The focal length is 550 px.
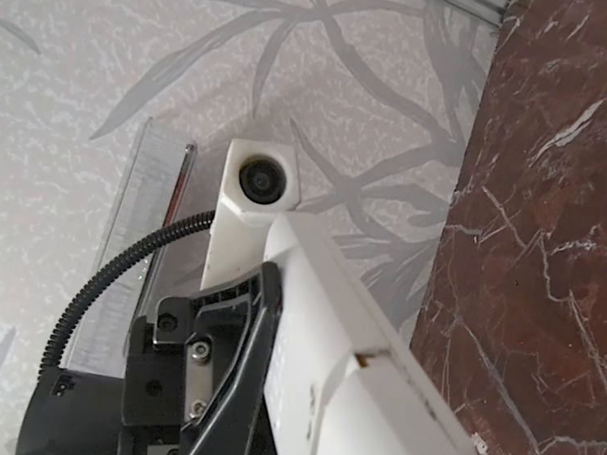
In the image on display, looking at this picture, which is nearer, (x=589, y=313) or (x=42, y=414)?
(x=42, y=414)

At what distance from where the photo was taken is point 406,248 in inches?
30.63

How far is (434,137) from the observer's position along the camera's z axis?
779mm

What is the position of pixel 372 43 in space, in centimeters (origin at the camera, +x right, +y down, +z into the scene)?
(9.8, -23.3, 76.3)

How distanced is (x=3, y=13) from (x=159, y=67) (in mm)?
175

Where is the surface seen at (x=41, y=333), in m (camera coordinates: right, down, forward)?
(-0.317, 0.125, 0.713)

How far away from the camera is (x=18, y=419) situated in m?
0.712

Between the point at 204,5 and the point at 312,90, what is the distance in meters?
0.164

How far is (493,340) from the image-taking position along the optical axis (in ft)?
1.646

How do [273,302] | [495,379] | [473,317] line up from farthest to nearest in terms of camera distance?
[473,317], [495,379], [273,302]

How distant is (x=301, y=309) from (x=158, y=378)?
0.343ft

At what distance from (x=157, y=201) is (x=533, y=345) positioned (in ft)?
1.359

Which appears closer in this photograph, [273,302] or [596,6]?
[273,302]

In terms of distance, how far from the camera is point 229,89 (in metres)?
0.738

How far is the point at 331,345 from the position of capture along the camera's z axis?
0.376ft

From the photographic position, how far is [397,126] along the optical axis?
2.532 ft

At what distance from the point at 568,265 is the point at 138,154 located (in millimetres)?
459

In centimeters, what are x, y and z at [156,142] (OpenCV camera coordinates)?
(-15.8, -8.5, 63.7)

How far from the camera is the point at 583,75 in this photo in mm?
489

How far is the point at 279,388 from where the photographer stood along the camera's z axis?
14.8 cm

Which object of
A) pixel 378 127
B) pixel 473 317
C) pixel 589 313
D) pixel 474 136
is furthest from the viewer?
pixel 378 127

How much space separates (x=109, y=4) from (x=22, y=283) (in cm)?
33.4

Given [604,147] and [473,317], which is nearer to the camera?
[604,147]
